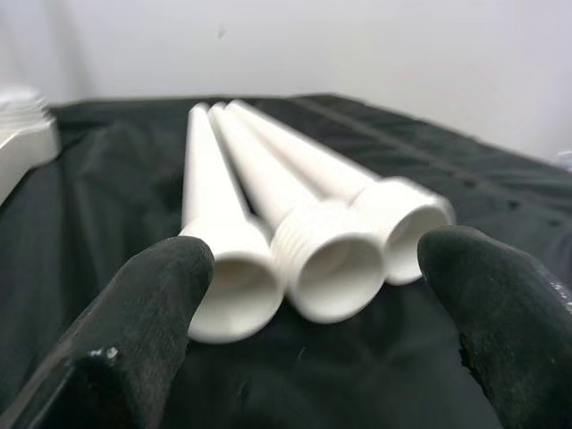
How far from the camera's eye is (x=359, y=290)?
0.150 m

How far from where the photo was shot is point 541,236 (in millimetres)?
199

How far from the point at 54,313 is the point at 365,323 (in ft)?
0.406

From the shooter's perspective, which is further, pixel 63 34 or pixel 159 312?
pixel 63 34

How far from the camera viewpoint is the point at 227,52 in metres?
0.549

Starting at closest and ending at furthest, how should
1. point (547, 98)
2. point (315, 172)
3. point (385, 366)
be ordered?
point (385, 366) < point (315, 172) < point (547, 98)

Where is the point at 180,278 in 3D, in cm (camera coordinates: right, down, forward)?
(-2.3, 1.5, 7.7)

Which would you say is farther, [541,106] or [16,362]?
[541,106]

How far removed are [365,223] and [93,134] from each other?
0.322 meters

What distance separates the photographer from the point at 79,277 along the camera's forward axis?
0.534 ft

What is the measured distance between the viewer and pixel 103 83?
1.663 feet

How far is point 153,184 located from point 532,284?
0.243 m

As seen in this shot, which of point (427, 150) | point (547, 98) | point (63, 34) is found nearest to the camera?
point (427, 150)

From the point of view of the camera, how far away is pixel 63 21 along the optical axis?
1.525 feet

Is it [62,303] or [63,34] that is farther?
[63,34]

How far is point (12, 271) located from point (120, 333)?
0.486 ft

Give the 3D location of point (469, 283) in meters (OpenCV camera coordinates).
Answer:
(0.040, 0.017, 0.078)

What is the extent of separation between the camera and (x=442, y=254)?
0.090m

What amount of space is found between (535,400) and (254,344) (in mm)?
92

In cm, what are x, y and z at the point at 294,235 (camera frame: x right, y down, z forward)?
(0.4, 1.1, 14.3)

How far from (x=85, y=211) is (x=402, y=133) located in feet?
1.021

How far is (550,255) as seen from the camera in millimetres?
182

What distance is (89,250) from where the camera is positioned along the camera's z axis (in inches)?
7.16
